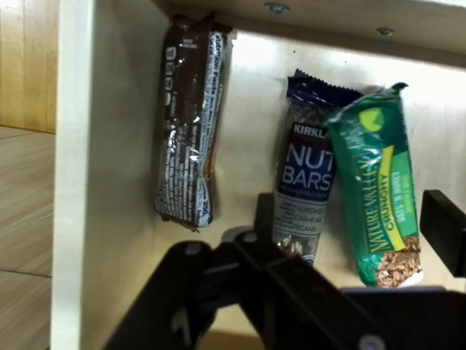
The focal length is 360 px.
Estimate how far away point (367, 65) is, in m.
0.22
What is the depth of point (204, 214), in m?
0.22
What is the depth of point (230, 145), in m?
0.24
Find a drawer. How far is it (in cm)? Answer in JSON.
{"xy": [74, 194], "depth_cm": 15.3}
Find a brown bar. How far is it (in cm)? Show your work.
Location: (186, 126)
Edges: (180, 223), (202, 19)
Span in the image = √((202 - 180)² + (223 - 19)²) = 205 px
Physical span ≈ 12.1 cm
Distance = focal length × physical span / span in the image = 360 × 12.1 / 205 = 21.2 cm
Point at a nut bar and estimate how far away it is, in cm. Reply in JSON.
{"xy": [305, 169], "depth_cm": 21.3}
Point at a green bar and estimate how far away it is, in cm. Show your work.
Location: (375, 185)
Edges: (342, 189), (413, 183)
Span in the image = √((413 - 342)² + (189 - 183)²) = 71 px
Physical span ≈ 4.2 cm
Distance = focal length × physical span / span in the image = 360 × 4.2 / 71 = 21.3 cm
